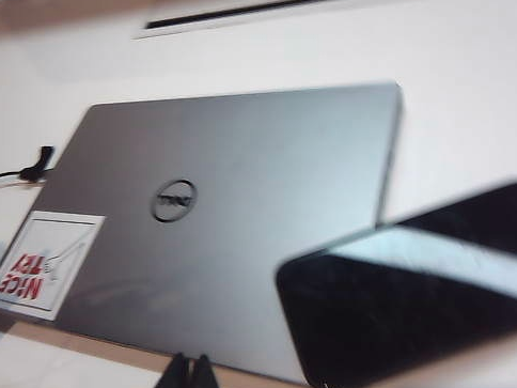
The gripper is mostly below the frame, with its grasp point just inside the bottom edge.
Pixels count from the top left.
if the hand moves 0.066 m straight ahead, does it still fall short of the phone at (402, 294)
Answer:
yes
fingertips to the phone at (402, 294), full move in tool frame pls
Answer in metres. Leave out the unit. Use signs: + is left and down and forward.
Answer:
-0.096, 0.109, 0.137
